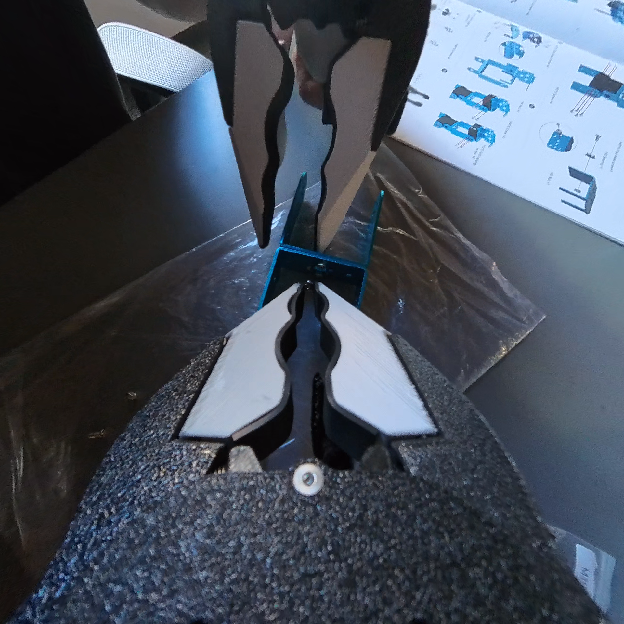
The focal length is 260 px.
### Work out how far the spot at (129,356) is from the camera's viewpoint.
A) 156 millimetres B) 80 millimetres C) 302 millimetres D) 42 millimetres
A

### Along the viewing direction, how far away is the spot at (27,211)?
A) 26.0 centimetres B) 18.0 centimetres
B

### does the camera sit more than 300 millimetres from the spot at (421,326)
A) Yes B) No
B

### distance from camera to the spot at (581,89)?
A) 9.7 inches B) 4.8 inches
A

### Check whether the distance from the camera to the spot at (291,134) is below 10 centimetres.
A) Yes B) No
B

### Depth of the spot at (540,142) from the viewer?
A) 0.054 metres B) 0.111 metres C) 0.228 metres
C

